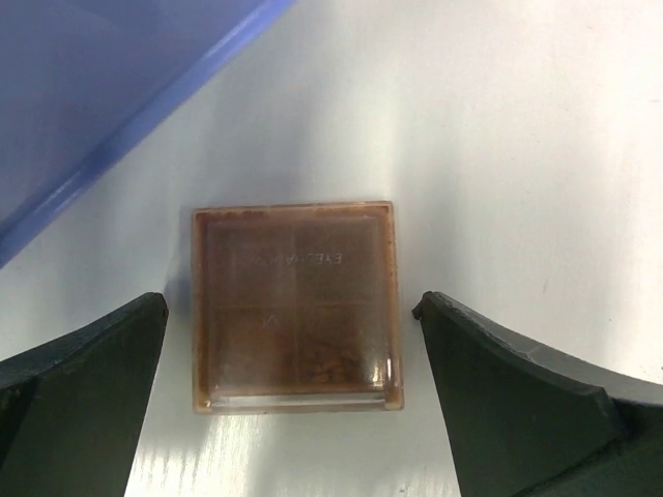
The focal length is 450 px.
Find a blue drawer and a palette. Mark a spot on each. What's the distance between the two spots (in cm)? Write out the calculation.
Blue drawer: pixel (46, 104), depth ≈ 16.6 cm
Palette: pixel (295, 311), depth ≈ 15.2 cm
Difference in the image plane ≈ 12.0 cm
Depth difference = 16.6 − 15.2 = 1.4 cm
Straight-line distance = √(difference in the image plane² + depth difference²) = √(12.0² + 1.4²) = 12.1 cm
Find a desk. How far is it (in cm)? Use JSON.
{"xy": [543, 155], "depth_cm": 15.5}
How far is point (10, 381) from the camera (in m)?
0.075
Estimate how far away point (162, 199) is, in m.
0.160
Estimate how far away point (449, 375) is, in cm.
12.3
